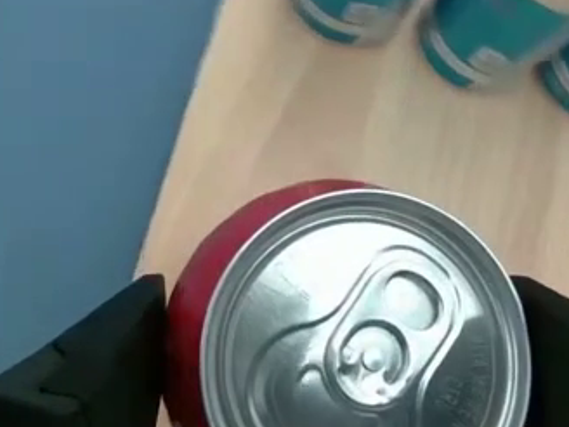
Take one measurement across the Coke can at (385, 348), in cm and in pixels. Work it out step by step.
Actual size ≈ 5.5 cm
Edges: (169, 348), (528, 348)
Size in the image = 528 - 169 = 359 px
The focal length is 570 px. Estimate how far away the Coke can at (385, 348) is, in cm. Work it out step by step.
Distance = focal length * actual size / size in the image = 570 * 5.5 / 359 = 8.7 cm
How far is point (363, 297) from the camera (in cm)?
8.4
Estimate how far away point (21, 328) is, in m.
0.23
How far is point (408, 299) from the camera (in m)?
0.09
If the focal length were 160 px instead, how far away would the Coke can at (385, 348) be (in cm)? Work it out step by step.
Distance = focal length * actual size / size in the image = 160 * 5.5 / 359 = 2.5 cm
